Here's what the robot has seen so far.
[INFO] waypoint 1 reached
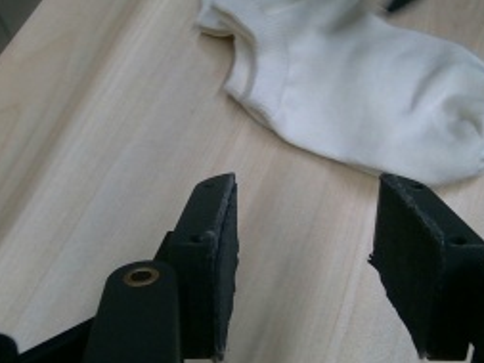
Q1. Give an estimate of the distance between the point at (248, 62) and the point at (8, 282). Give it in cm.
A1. 13.0 cm

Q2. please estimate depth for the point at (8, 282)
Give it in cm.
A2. 15.3 cm

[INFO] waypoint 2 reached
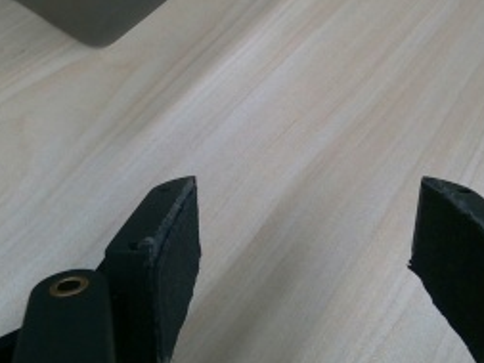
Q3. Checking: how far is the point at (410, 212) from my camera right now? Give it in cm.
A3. 18.3 cm

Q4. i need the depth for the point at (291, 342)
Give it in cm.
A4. 15.7 cm

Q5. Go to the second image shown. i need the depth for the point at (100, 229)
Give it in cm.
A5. 16.7 cm

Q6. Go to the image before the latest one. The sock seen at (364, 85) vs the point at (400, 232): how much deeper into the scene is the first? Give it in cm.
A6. 10.5 cm

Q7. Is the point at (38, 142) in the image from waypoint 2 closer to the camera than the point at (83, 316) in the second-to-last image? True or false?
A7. false

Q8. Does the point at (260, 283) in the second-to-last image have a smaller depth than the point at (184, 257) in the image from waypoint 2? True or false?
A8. false

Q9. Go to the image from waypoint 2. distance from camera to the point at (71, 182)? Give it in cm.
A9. 17.4 cm

